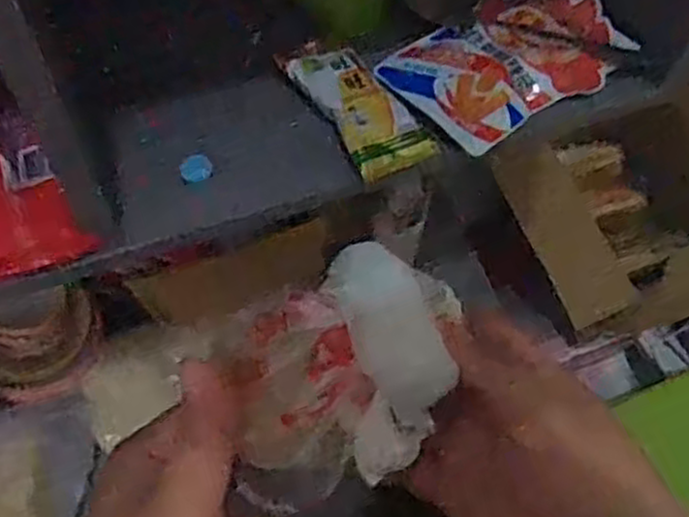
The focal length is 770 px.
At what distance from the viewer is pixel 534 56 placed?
507mm

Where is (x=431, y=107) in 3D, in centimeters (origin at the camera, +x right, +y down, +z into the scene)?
(5.5, -9.5, 48.5)

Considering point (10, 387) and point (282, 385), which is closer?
point (282, 385)

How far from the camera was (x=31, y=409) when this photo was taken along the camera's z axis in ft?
2.733

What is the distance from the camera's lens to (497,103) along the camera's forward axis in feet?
1.599

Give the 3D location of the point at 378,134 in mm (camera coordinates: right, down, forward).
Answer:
(21, -76, 476)

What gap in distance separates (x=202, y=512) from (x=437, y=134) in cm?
29.7

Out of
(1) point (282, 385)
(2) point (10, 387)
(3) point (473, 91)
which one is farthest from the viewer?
(2) point (10, 387)

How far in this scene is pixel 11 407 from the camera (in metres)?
0.817

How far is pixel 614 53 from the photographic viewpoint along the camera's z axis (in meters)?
0.536

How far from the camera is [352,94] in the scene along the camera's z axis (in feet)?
1.583

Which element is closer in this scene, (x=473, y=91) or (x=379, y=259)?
(x=379, y=259)

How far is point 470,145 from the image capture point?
18.57 inches

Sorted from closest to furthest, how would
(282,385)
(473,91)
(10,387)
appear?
(282,385) < (473,91) < (10,387)

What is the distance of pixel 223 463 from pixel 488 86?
1.046ft

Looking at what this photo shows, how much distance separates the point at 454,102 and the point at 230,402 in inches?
11.60

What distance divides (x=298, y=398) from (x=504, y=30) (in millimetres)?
345

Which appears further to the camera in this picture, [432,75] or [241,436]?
[432,75]

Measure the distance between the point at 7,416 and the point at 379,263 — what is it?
67.7 centimetres

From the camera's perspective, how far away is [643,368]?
125.8cm

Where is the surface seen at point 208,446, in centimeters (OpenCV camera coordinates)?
(-4.4, 6.2, 25.5)

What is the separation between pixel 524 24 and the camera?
53.1cm

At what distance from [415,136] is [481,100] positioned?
0.157 ft
